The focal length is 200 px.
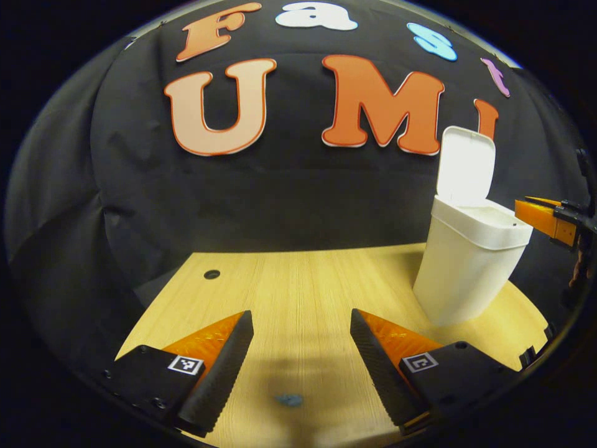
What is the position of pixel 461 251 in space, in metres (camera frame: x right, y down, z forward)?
(0.303, 0.054, 0.277)

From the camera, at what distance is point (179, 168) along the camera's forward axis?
0.496 m

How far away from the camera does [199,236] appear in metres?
0.599

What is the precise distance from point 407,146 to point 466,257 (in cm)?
37.9

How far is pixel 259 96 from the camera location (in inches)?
16.18

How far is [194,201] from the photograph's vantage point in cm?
54.4

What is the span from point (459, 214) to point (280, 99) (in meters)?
0.505

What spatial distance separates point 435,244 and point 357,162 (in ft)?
1.038

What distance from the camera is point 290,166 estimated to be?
0.510m

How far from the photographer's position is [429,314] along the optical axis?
336 mm

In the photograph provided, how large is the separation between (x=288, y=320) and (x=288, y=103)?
0.586m

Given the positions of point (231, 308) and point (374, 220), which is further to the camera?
point (374, 220)

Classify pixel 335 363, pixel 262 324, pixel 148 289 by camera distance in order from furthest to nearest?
1. pixel 148 289
2. pixel 262 324
3. pixel 335 363

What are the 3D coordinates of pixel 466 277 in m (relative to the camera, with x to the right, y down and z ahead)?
(0.306, 0.107, 0.255)

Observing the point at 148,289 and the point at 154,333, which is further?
the point at 148,289

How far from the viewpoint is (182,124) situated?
435 mm

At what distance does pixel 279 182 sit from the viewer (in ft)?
1.742
